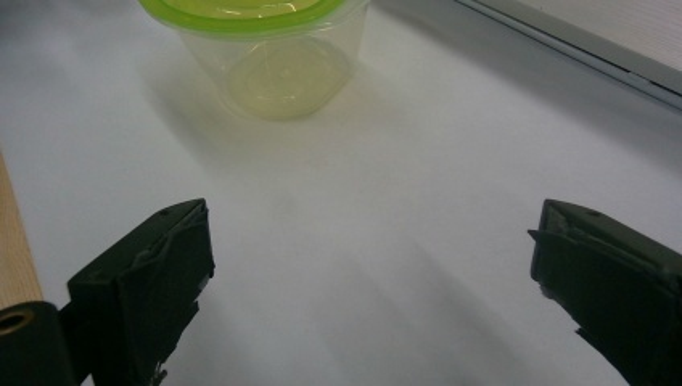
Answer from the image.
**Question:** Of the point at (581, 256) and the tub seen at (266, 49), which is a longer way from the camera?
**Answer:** The tub seen at (266, 49).

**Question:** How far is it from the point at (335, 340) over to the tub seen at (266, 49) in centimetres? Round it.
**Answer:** 17 centimetres.

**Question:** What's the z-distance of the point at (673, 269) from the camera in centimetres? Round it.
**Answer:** 6 centimetres.

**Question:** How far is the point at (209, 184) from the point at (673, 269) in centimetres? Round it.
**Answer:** 16 centimetres.

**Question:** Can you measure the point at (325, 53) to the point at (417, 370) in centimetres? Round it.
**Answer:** 17 centimetres.

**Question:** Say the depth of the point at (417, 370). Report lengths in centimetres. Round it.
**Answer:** 12 centimetres.

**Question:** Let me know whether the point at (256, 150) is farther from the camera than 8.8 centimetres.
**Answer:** Yes.

